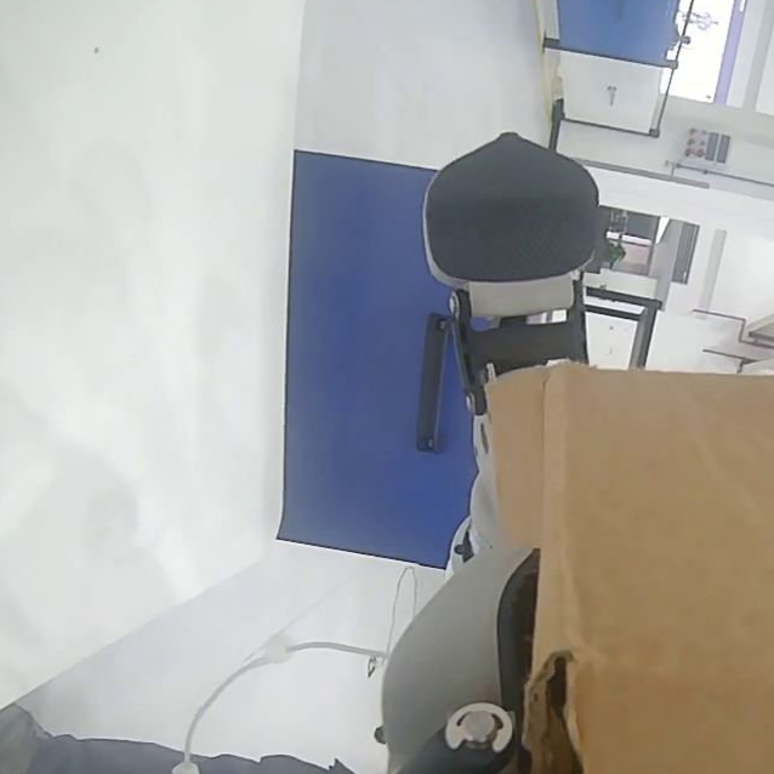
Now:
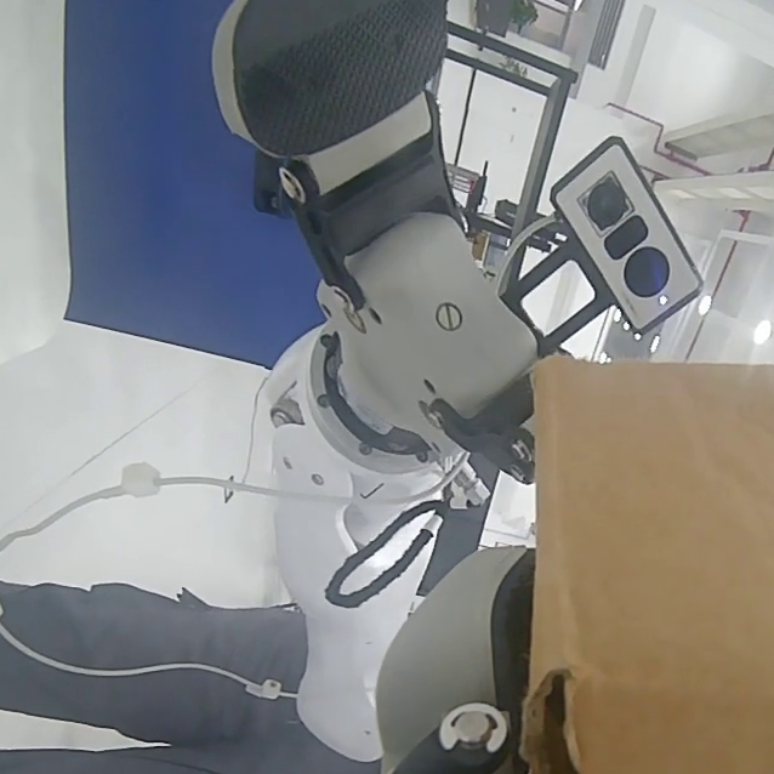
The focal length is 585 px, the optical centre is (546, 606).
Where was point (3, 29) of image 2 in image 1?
[243, 342]
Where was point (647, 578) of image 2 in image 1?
moved
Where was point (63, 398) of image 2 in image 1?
[247, 595]
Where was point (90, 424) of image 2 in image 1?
[265, 614]
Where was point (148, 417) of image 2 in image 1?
[311, 607]
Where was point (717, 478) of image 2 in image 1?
moved
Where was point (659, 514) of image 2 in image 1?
moved
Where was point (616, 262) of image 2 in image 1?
hidden
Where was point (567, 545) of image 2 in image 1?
moved
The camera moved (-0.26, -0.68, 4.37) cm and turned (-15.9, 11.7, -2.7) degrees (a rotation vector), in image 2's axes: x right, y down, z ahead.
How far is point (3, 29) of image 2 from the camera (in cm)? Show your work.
Match in image 1: (243, 342)
Lens distortion: too large to triangulate
Depth ≈ 28.7 cm
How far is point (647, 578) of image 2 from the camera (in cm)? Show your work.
Match in image 1: it moved, so can't triangulate
Depth ≈ 8.1 cm
